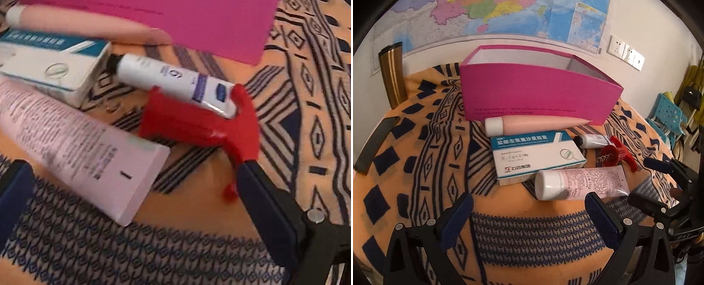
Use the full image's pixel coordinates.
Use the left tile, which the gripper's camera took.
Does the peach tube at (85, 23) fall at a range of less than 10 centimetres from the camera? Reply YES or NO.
NO
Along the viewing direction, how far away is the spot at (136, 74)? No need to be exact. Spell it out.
Eighteen centimetres
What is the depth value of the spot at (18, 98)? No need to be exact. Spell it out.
Fourteen centimetres
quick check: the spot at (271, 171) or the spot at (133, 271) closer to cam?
The spot at (133, 271)
